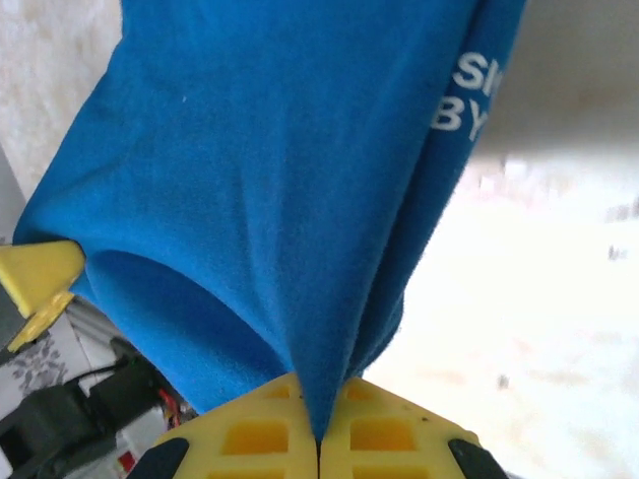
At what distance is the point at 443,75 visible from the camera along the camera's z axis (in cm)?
10.0

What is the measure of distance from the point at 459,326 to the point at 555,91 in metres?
0.103

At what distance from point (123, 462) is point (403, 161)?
2.513 ft

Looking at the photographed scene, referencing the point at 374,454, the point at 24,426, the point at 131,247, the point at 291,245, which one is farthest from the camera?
the point at 24,426

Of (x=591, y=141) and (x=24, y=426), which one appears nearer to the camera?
(x=591, y=141)

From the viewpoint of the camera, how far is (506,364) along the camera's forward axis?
172mm

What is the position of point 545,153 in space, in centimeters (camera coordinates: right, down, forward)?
(7.5, -2.9, 13.3)

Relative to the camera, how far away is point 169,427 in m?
0.519

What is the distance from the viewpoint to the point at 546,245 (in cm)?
14.4

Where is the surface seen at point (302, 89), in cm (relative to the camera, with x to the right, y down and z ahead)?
(-0.6, -5.5, 14.6)

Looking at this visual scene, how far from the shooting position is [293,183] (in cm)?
13.8

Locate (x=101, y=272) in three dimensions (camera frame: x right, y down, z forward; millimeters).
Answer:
(-109, 16, 197)

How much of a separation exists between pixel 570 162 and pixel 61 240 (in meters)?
0.235

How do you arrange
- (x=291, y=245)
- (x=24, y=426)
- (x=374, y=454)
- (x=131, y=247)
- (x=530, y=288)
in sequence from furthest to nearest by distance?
(x=24, y=426)
(x=131, y=247)
(x=530, y=288)
(x=291, y=245)
(x=374, y=454)

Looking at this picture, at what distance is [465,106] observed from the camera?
0.101 metres

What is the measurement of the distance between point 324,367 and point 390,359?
14.2 cm

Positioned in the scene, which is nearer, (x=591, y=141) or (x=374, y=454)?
(x=374, y=454)

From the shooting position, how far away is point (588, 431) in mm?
159

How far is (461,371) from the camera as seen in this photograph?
0.620 feet

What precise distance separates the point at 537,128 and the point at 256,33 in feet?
0.376

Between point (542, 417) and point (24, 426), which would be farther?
point (24, 426)

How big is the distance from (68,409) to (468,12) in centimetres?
48.2

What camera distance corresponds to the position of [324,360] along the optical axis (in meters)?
0.087
